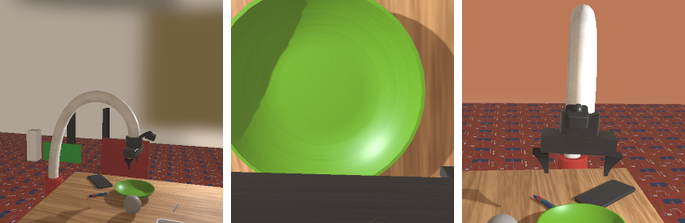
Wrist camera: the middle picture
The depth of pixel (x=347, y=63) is 252 mm.
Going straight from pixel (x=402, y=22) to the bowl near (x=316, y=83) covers 93 mm.
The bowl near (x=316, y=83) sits 259 mm from the camera.
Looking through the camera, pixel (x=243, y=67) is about 244 mm away.
